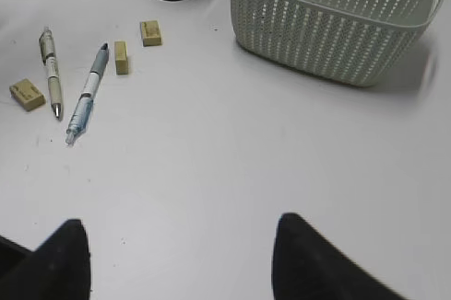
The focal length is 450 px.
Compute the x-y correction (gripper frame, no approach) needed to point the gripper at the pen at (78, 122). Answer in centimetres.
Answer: 9.6 cm left, then 8.0 cm down
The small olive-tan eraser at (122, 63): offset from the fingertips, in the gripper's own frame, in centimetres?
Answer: 5.8 cm left, then 3.7 cm down, then 37.8 cm forward
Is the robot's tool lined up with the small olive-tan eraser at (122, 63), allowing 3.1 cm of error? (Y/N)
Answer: N
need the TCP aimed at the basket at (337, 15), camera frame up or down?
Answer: Up
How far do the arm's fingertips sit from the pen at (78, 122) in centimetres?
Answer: About 33.8 cm
